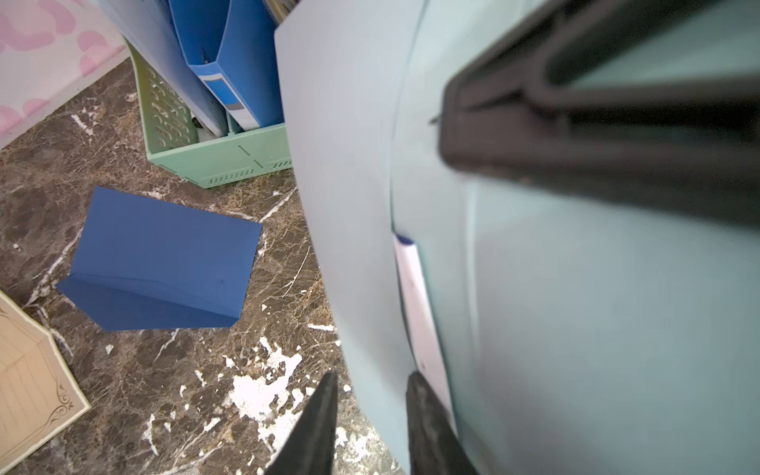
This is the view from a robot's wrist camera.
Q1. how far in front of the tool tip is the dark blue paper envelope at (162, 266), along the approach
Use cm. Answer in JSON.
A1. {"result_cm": 21.7}

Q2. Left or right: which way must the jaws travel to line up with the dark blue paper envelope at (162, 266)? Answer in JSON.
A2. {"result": "left"}

